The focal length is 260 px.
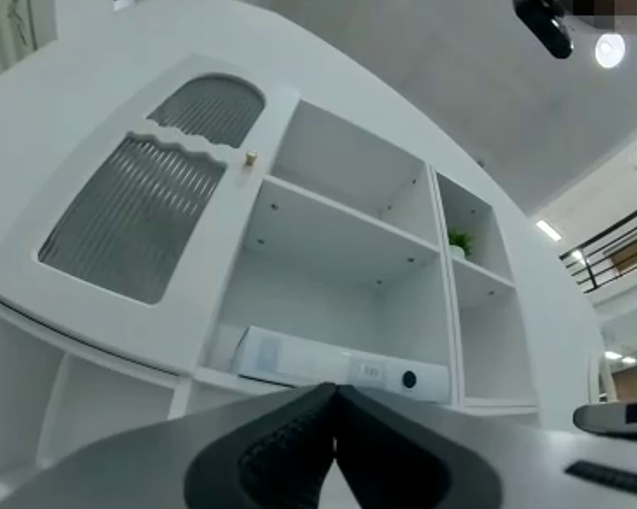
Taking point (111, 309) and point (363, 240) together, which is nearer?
point (111, 309)

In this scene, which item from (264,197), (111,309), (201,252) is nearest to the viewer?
(111,309)

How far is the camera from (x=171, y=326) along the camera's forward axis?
0.259m

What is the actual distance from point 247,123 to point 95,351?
440 mm

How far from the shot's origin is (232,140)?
42.7 cm

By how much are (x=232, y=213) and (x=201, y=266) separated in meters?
0.093

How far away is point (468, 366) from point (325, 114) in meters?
0.791

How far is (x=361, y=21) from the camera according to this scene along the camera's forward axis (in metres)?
2.304

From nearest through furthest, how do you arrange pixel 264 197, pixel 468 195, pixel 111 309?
pixel 111 309 < pixel 264 197 < pixel 468 195

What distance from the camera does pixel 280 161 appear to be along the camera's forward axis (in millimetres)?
757

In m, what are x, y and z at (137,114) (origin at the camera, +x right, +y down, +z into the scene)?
(-0.314, -0.243, 0.372)

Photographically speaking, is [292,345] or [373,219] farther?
[373,219]

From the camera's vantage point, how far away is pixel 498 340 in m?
0.583

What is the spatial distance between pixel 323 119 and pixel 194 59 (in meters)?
0.351

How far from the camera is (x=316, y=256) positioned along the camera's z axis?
595mm

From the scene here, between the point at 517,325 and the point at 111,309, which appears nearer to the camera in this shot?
the point at 111,309

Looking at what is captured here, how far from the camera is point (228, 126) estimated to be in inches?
17.40

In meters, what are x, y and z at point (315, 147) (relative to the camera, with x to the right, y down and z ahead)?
(-0.011, -0.302, 0.706)

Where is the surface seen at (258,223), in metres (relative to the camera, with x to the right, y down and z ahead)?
(-0.124, -0.064, 0.526)

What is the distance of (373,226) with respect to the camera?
0.486 metres

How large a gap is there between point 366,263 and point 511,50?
11.375 ft

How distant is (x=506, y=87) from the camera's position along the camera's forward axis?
241.2 centimetres

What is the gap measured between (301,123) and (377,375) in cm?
61.9
